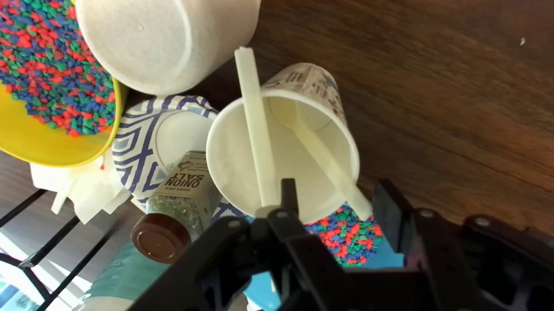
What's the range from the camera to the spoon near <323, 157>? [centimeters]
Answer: Roughly 19.1 centimeters from the viewpoint.
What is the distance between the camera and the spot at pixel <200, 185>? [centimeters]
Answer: Estimated at 28.0 centimeters.
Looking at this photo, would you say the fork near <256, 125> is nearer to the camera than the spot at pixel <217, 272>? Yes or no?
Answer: No.
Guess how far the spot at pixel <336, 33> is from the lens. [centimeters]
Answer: 25.1 centimeters or so.
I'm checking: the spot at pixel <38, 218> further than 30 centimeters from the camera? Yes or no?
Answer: Yes.
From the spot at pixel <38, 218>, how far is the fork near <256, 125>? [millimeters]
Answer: Roughly 460 millimeters.
